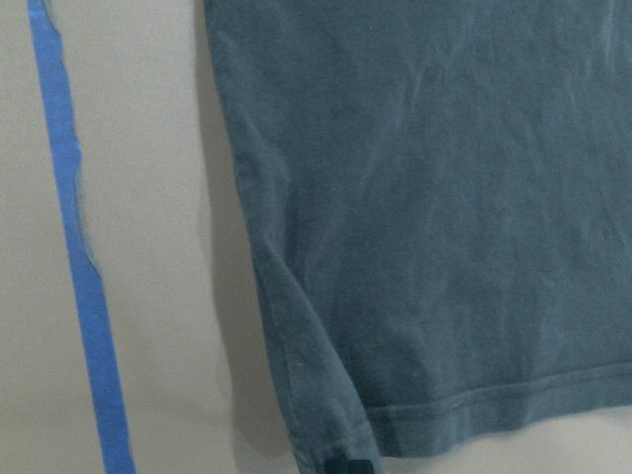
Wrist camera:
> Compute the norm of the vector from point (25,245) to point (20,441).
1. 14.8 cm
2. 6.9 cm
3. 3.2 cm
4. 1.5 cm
2. 6.9 cm
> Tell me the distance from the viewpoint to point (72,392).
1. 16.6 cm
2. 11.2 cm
1. 16.6 cm
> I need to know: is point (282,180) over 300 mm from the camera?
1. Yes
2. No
2. No
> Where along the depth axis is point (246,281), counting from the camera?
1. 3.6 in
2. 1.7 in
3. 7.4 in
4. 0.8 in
3. 7.4 in
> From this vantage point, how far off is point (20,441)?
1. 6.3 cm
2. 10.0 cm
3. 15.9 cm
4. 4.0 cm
3. 15.9 cm
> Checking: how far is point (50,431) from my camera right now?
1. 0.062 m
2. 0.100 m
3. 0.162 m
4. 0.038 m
3. 0.162 m
